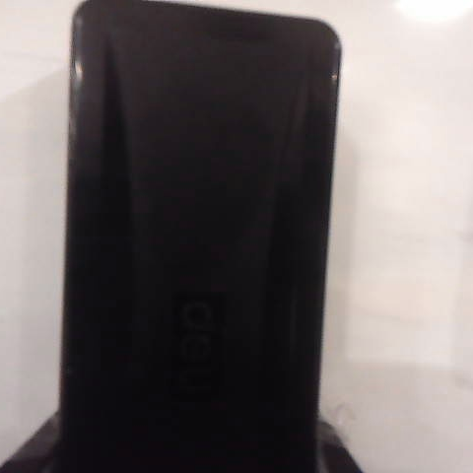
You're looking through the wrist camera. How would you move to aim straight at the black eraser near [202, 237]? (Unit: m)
right: 0.003m / up: 0.041m
